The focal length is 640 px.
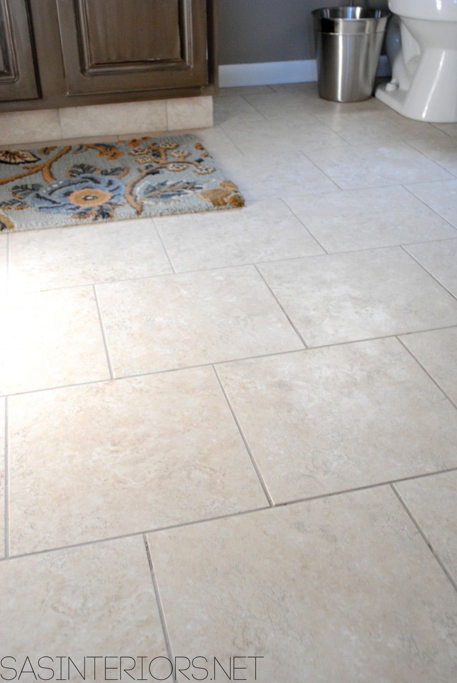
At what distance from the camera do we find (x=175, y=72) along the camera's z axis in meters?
2.52

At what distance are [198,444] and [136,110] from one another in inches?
75.5

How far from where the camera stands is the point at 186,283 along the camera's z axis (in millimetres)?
1674

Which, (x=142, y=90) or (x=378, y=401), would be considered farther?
(x=142, y=90)

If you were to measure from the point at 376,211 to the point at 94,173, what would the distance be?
1.01m

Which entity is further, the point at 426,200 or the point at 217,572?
the point at 426,200

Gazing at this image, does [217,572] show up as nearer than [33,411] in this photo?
Yes

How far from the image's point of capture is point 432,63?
278 centimetres

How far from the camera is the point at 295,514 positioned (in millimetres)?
1048

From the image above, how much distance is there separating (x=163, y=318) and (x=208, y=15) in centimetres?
159

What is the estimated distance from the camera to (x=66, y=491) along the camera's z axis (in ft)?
3.57

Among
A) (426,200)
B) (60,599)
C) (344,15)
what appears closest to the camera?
(60,599)

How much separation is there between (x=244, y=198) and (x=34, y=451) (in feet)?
4.10

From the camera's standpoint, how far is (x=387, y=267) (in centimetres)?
176

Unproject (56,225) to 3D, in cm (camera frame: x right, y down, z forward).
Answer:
(-53, -36, 197)

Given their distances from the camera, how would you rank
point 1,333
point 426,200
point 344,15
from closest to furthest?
point 1,333 → point 426,200 → point 344,15

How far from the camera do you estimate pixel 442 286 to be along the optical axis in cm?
167

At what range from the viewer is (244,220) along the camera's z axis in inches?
79.2

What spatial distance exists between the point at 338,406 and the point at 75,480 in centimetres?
52

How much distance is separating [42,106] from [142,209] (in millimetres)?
768

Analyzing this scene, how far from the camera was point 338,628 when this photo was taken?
0.88 metres

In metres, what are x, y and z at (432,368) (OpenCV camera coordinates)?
(0.44, 0.06, 1.38)

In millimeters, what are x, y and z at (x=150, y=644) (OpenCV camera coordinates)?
(-105, 410, 867)
